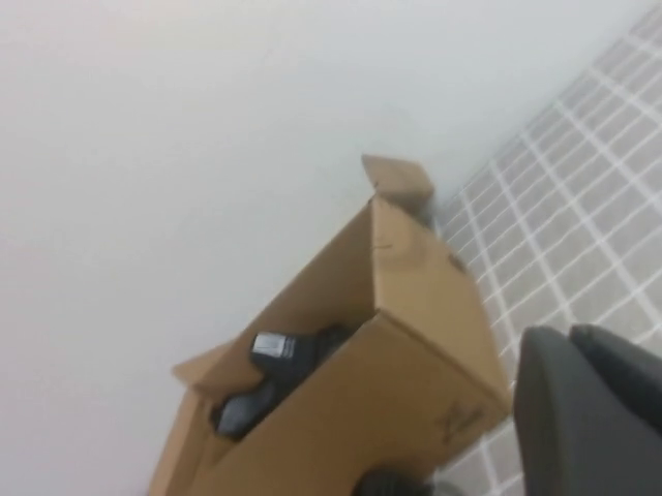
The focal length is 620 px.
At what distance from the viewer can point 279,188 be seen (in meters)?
0.79

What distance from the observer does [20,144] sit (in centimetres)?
77.2

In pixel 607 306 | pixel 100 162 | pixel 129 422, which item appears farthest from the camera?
pixel 129 422

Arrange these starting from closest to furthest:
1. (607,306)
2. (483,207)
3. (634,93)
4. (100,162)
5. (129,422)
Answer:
1. (607,306)
2. (634,93)
3. (483,207)
4. (100,162)
5. (129,422)

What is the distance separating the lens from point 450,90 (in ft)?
2.38

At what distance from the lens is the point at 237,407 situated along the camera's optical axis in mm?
629

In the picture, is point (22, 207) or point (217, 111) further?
point (22, 207)

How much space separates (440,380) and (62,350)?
0.69 m

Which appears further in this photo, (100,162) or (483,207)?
(100,162)

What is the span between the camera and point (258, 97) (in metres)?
0.74

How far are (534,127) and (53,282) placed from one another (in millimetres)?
662

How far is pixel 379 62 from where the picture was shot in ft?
2.34

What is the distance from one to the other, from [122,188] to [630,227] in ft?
1.94

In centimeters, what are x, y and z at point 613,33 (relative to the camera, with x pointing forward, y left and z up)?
(69.1, -32.1, 24.5)

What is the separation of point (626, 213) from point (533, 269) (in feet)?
0.28

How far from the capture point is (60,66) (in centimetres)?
72.6

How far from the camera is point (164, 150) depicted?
2.530ft

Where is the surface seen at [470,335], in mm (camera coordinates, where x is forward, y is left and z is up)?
(476, -113, -61)

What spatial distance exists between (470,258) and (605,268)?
0.19 m

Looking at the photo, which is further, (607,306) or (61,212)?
(61,212)

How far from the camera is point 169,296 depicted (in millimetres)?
876

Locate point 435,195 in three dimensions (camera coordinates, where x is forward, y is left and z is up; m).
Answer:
(0.788, -0.144, 0.076)

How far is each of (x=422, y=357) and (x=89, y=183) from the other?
548 millimetres
